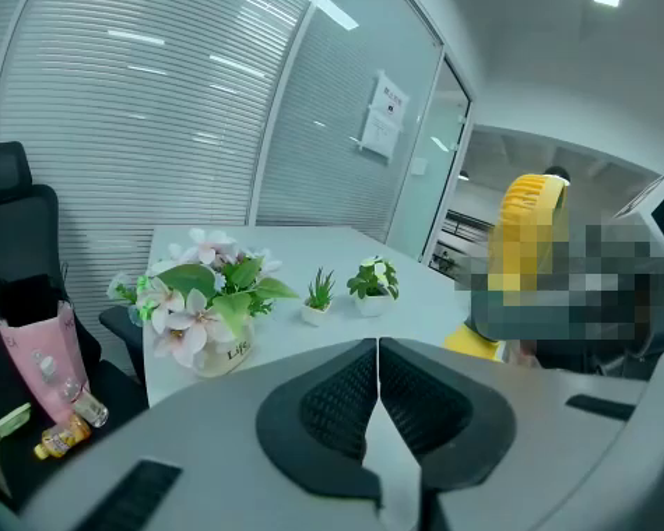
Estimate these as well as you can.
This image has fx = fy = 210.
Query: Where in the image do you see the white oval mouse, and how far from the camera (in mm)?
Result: I can't answer that: there isn't a white oval mouse in the photo.
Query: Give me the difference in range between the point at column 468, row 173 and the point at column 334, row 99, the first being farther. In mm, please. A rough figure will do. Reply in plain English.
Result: Around 2648 mm deeper.
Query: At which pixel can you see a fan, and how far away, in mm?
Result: column 527, row 220, 94 mm
